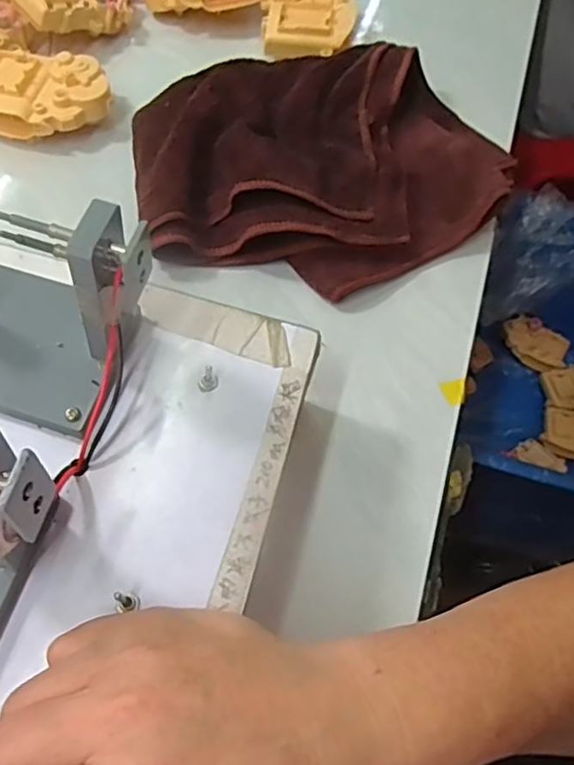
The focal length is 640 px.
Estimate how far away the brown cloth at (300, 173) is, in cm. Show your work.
Endpoints: (134, 173), (512, 173)
Physical span ~ 25.1 cm
Span in pixels = 512 - 134 = 378 px
Distance = focal length * physical span / span in pixels = 640 * 25.1 / 378 = 42.5 cm
